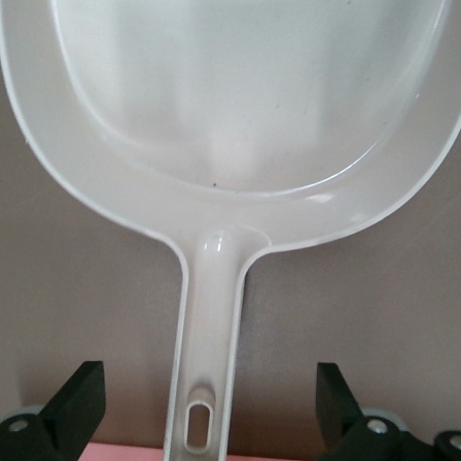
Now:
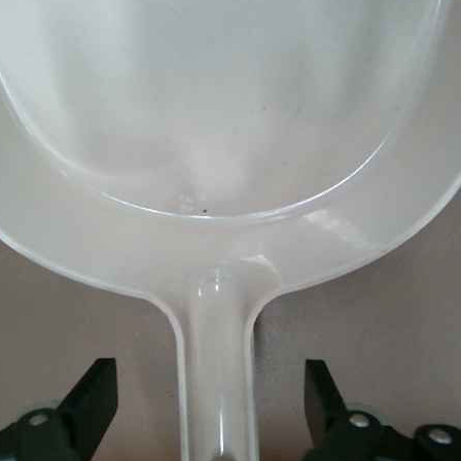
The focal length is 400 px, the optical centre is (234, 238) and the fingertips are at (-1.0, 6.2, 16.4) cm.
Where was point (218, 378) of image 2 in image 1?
[210, 319]
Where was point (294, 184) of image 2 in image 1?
[292, 173]
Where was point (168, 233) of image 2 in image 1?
[185, 195]
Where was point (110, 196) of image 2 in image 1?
[139, 160]
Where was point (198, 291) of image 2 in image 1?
[204, 245]
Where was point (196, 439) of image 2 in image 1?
[185, 362]
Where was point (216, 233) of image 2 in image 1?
[222, 203]
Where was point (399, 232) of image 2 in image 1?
[369, 217]
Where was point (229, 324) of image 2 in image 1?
[226, 274]
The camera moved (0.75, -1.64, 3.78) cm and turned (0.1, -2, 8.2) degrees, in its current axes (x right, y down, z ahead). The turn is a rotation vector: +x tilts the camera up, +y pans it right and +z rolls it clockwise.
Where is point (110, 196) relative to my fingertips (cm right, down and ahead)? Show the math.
Match in image 1: (139, 160)
Lens distortion: small
Corrected for the turn = (139, 160) rotated by (-0.1, 2, -8.2) degrees = (144, 175)
Shift in x = 144 - 110 = 34 px
Pixels from centre = 144 - 234 = -90 px
Depth = (focal length * move right - pixels from centre * move ahead) / shift = (400 * 0.75 - (-90) * 3.78) / 34 = (300 - (-340.2)) / 34 = 640.2 / 34 = 18.8 cm
Right of the camera = (x - centre x) * depth / focal length = (110 - 234) * 18.8 / 400 = -5.8 cm
Down from the camera = (y - centre y) * depth / focal length = (196 - 238) * 18.8 / 400 = -2.0 cm
From the fingertips = (right, down, depth) - fingertips = (-5.8, -2.0, 18.8) - (-1.0, 6.2, 16.4) = (-4.8, -8.2, 2.4) cm
Would the fingertips close on that exact spot? no
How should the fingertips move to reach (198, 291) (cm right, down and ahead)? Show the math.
Match in image 1: (204, 245)
Lens distortion: small
Corrected for the turn = (204, 245) rotated by (-0.1, 2, -8.2) degrees = (219, 249)
Shift in y = 249 - 291 = -42 px
Pixels from centre = 249 - 238 = 11 px
Depth = (focal length * move down - pixels from centre * move ahead) / shift = (400 * (-1.64) - 11 * 3.78) / (-42) = (-656 - 41.58) / (-42) = -697.58 / (-42) = 16.6 cm
Right of the camera = (x - centre x) * depth / focal length = (198 - 234) * 16.6 / 400 = -1.5 cm
Down from the camera = (y - centre y) * depth / focal length = (291 - 238) * 16.6 / 400 = 2.2 cm
From the fingertips = (right, down, depth) - fingertips = (-1.5, 2.2, 16.6) - (-1.0, 6.2, 16.4) = (-0.5, -4.0, 0.2) cm
Would the fingertips close on that exact spot? no
